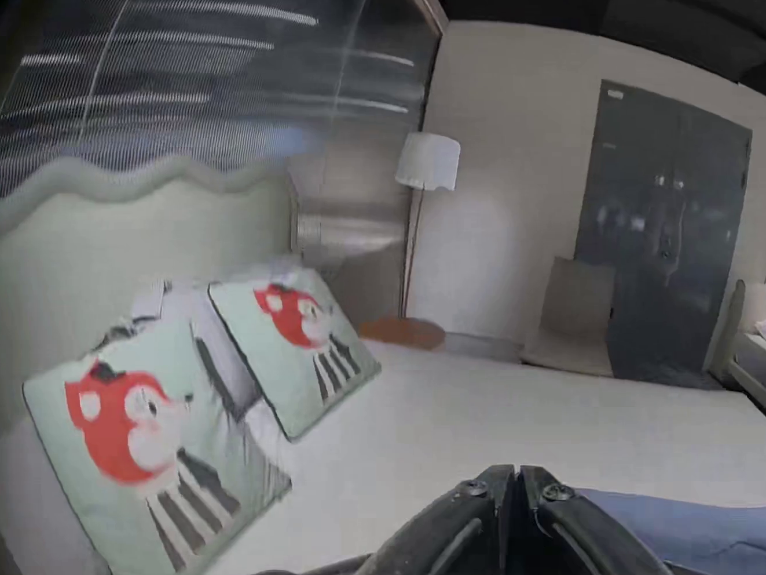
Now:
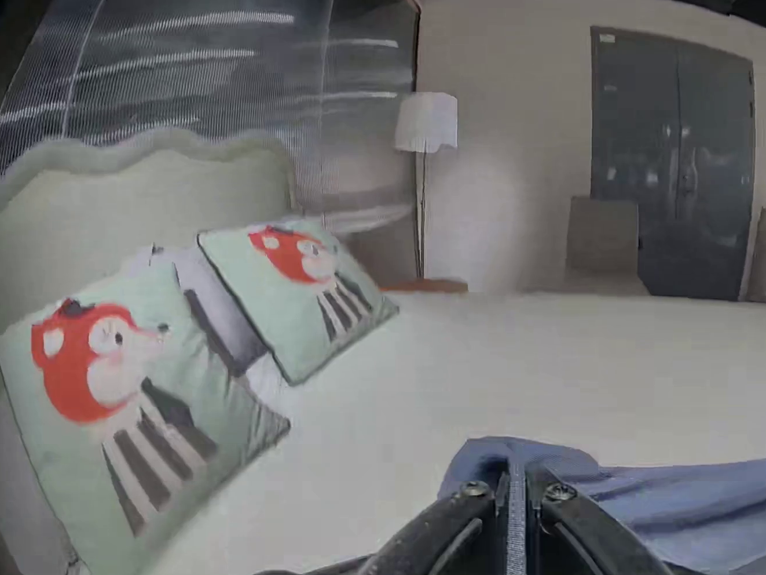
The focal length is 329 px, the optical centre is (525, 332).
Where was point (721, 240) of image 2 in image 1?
[696, 302]
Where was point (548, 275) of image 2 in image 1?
[523, 319]
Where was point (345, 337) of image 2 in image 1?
[335, 396]
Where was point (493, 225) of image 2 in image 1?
[477, 265]
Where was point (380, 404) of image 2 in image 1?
[366, 471]
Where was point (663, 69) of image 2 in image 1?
[664, 132]
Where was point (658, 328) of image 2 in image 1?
[605, 415]
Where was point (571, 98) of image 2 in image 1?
[570, 150]
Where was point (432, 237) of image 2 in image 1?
[418, 268]
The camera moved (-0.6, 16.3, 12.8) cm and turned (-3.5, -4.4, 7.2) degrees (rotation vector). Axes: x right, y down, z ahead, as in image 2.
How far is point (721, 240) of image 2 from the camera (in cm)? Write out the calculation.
Match in image 1: (696, 302)
Lens distortion: too large to triangulate
Estimated depth ≈ 244.0 cm
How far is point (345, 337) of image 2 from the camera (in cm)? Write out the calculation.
Match in image 1: (335, 396)
Lens distortion: too large to triangulate
Estimated depth ≈ 66.4 cm
